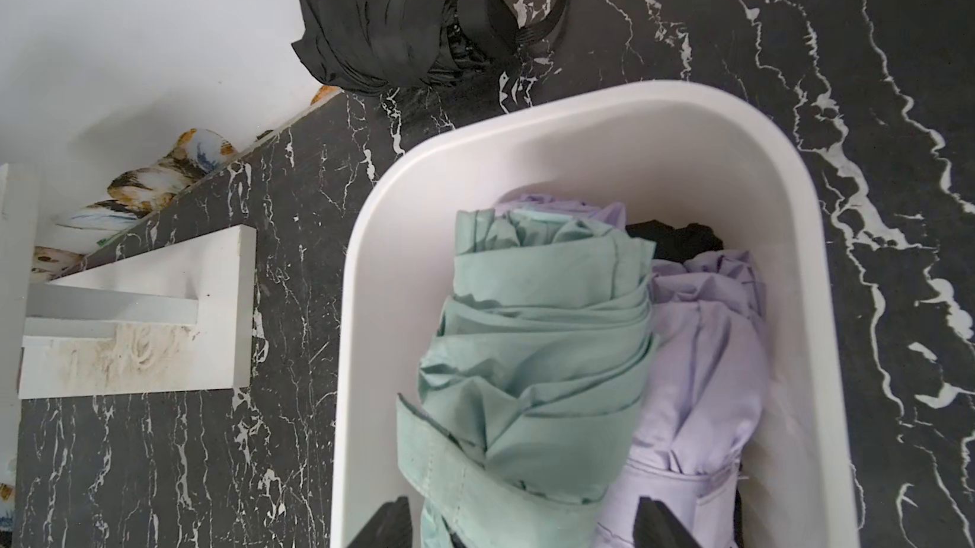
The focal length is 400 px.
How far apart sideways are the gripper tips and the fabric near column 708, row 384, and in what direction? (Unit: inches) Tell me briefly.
Approximately 2.2 inches to the right.
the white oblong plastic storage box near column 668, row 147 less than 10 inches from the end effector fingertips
yes
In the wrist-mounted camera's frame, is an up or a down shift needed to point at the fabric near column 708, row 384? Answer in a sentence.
Shift up, then it points at the fabric near column 708, row 384.
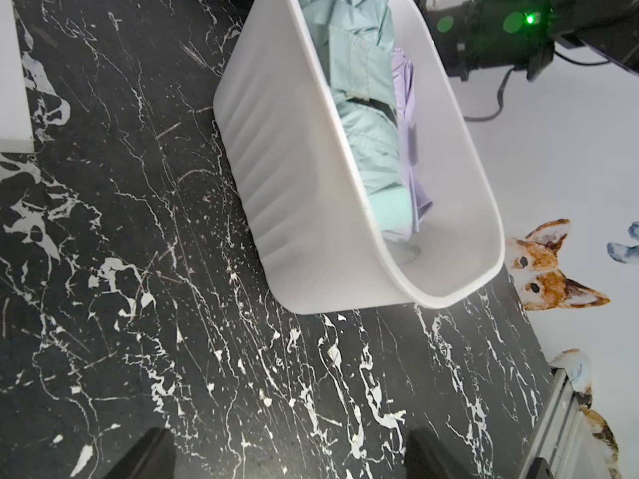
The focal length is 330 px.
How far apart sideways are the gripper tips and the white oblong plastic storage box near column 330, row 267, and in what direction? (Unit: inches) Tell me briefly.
Approximately 1.0 inches to the right.
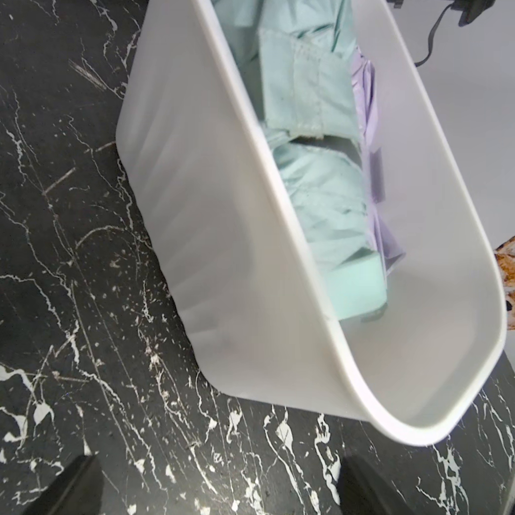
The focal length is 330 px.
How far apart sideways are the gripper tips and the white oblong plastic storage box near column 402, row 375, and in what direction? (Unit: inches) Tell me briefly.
Approximately 3.9 inches to the right.
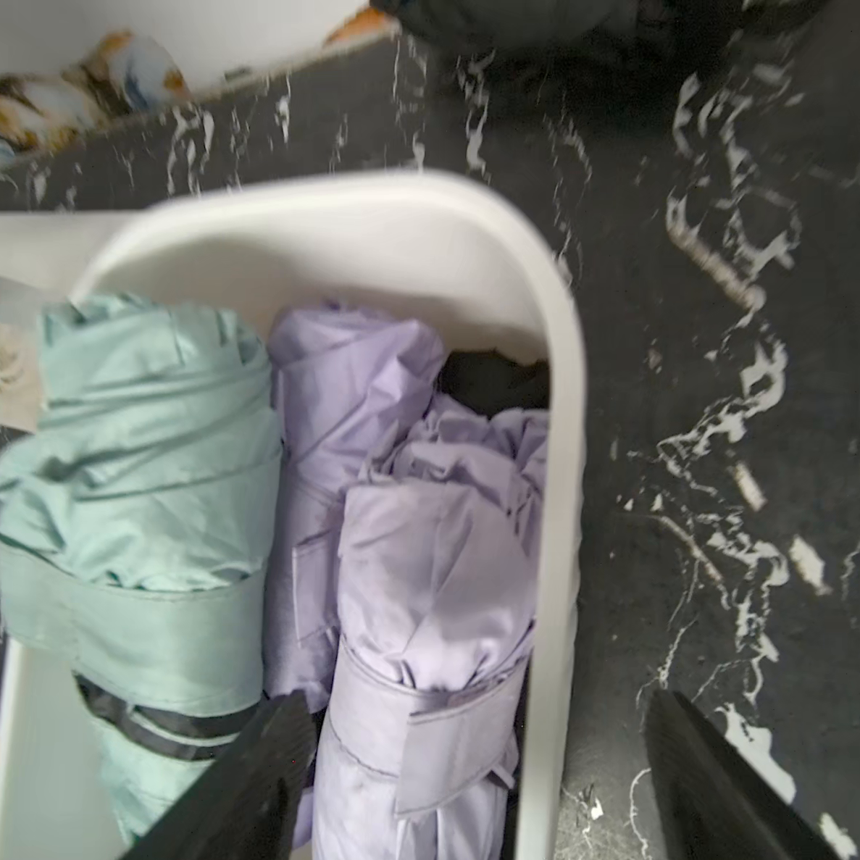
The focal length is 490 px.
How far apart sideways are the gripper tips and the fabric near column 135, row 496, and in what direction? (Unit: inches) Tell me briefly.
Approximately 3.3 inches to the left.
